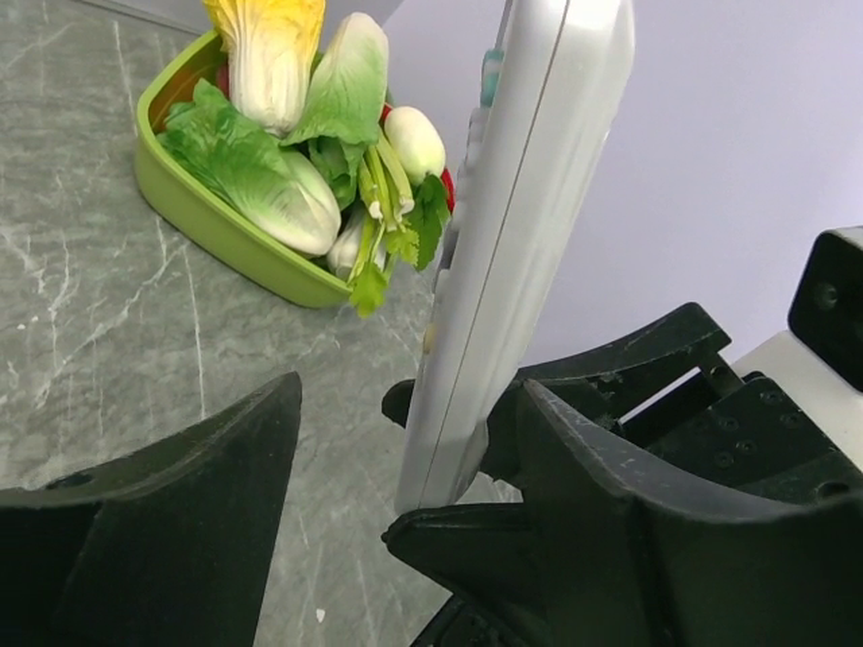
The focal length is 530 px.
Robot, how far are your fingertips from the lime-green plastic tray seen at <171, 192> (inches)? 15.5 in
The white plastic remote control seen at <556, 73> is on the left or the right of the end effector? right
